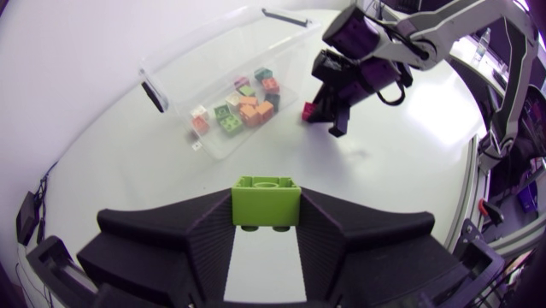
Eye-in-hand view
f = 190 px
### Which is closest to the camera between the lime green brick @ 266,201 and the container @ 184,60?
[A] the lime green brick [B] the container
[A]

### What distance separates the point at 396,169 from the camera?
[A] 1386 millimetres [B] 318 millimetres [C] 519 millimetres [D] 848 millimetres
[B]

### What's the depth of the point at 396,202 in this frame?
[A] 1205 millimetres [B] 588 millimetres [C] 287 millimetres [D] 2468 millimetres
[C]

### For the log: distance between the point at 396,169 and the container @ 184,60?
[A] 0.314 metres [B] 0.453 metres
[B]

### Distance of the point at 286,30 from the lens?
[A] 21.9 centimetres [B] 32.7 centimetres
[B]

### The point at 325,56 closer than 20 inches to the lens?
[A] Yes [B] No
[A]

